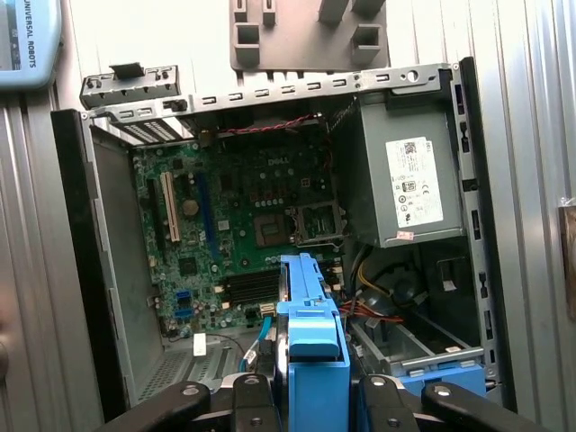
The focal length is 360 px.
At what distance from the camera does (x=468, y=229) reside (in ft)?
1.040

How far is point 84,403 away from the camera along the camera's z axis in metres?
0.464

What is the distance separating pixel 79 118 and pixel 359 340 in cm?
36.4

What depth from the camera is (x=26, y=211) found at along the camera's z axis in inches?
17.97

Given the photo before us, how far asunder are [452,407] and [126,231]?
0.386 m

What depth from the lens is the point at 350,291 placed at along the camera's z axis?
0.460 m

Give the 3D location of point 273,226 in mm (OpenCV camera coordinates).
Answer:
(-19, 7, 454)

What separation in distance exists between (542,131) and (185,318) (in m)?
0.547

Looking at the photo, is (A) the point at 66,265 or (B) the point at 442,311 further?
(A) the point at 66,265

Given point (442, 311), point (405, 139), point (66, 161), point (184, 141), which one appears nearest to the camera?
point (66, 161)

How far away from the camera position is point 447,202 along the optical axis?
12.73 inches

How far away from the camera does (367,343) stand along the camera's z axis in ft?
1.223

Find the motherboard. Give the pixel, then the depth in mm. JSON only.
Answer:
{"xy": [225, 225], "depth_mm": 451}

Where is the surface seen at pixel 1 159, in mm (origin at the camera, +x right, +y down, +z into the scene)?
(-369, -79, 453)

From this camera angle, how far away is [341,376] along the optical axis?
0.373ft

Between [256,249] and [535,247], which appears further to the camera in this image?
[535,247]

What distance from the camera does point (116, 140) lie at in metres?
0.400

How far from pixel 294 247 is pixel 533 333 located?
14.41 inches
